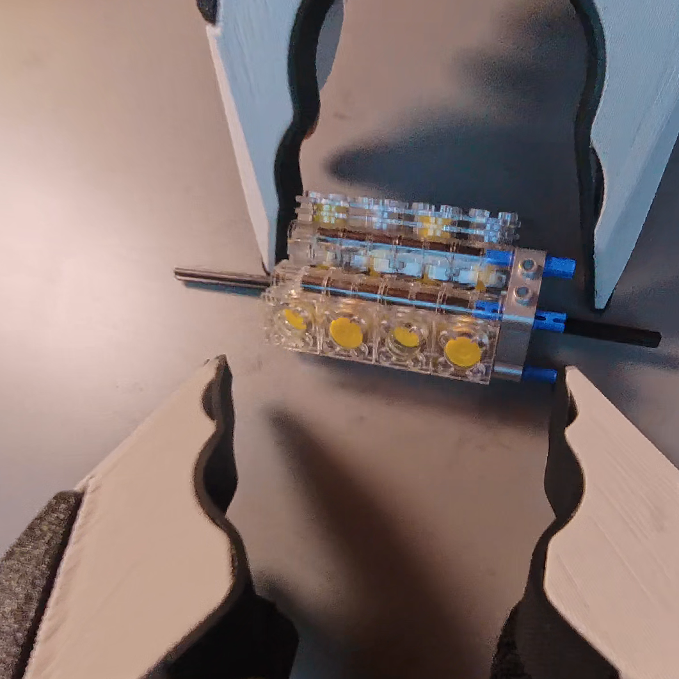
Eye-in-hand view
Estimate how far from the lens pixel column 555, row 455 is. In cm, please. about 10cm
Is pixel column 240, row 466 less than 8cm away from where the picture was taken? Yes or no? no
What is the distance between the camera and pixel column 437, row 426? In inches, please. about 6in
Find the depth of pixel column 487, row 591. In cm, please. about 13cm
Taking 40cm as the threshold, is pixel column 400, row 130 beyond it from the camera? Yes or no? no
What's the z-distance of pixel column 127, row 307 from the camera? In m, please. about 0.19m
